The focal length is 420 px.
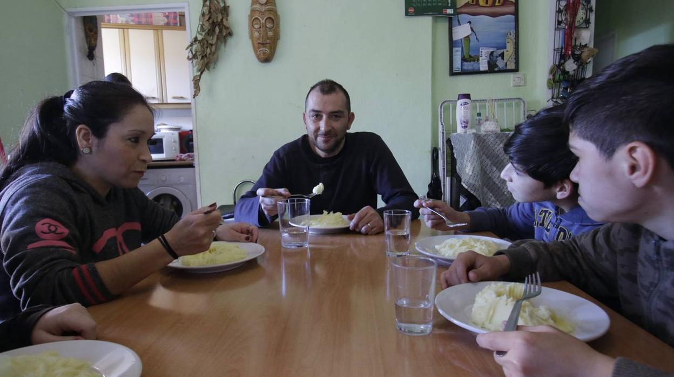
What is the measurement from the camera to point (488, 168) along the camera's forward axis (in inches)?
117

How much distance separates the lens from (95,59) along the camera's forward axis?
13.9ft

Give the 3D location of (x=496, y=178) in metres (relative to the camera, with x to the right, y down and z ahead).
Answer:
(1.13, -0.07, 2.97)

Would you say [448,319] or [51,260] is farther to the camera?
[51,260]

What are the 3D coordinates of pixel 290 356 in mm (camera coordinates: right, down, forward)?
(-74, 265, 660)

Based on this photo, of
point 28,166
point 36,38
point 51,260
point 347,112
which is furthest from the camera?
point 36,38

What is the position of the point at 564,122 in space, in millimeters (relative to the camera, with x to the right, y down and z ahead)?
(510, -148, 939)

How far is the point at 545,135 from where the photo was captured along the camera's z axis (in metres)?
1.32

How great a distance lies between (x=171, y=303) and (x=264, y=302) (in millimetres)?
201

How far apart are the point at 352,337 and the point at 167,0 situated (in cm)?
373

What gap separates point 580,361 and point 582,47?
11.6ft

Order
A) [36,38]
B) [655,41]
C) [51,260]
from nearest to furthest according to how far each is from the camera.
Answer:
[51,260] < [36,38] < [655,41]

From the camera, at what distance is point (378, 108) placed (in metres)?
3.60

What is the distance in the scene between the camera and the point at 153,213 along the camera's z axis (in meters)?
1.58

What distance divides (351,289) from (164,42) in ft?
17.8

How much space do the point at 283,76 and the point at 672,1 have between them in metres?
3.66

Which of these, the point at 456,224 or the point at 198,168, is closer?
the point at 456,224

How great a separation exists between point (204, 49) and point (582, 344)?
141 inches

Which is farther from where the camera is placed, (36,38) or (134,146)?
(36,38)

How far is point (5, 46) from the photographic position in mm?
3129

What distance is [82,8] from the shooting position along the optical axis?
148 inches

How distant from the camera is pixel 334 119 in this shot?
7.31 feet

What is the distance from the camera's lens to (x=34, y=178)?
107cm
